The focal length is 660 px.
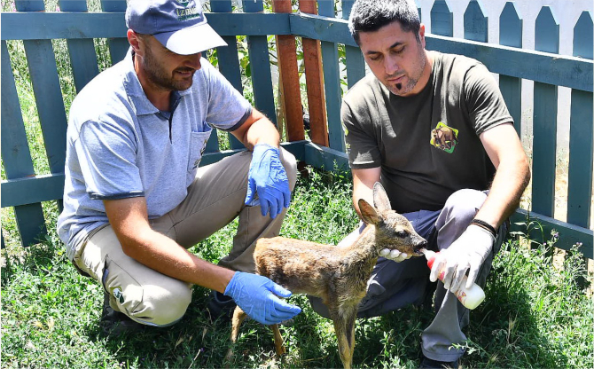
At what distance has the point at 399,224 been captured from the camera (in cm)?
350

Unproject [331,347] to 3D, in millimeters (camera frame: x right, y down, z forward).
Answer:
(214, 1021, 4148)

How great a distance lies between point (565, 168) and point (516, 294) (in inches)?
119

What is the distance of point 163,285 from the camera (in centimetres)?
391

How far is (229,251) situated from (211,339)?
0.98m

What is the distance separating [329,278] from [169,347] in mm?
1218

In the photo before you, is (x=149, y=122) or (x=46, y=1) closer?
(x=149, y=122)

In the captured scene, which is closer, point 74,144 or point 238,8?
point 74,144

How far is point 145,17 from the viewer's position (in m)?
3.79

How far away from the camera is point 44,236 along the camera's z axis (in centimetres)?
551

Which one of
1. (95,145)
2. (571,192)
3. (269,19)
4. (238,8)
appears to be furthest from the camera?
(238,8)

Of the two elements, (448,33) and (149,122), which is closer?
(149,122)

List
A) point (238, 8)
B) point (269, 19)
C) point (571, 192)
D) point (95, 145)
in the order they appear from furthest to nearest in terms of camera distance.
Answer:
1. point (238, 8)
2. point (269, 19)
3. point (571, 192)
4. point (95, 145)

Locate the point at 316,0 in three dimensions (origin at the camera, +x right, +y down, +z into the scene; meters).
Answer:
(0.17, -1.69, 6.06)

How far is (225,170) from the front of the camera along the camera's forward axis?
4688 millimetres

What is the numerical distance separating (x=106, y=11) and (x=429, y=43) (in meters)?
2.64

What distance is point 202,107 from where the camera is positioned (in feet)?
14.7

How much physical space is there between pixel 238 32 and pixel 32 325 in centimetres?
306

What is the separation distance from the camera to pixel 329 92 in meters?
6.12

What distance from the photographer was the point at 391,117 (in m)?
4.21

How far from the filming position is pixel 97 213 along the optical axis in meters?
4.27

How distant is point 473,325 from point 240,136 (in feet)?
6.92

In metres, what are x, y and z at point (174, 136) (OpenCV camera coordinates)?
(-0.79, -0.31, 4.23)
